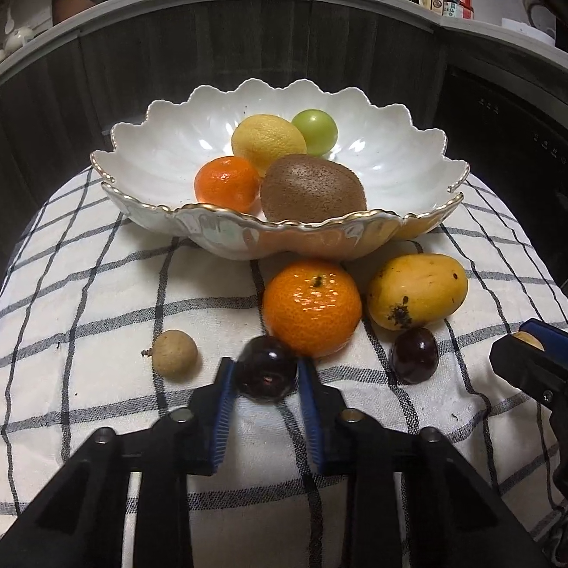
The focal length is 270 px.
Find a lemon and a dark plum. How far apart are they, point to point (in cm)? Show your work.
Lemon: pixel (268, 142), depth ≈ 17.5 cm
Dark plum: pixel (265, 368), depth ≈ 10.9 cm
Offset in the image plane ≈ 14.3 cm
Depth offset = 17.5 - 10.9 = 6.6 cm
Total distance = √(offset in the image plane² + depth offset²) = √(14.3² + 6.6²) = 15.7 cm
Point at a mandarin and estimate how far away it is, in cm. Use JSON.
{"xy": [226, 182], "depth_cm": 16.2}
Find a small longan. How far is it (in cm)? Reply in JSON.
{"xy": [174, 353], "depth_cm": 11.5}
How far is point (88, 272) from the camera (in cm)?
16.6
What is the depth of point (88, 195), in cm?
23.1
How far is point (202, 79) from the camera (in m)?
0.52
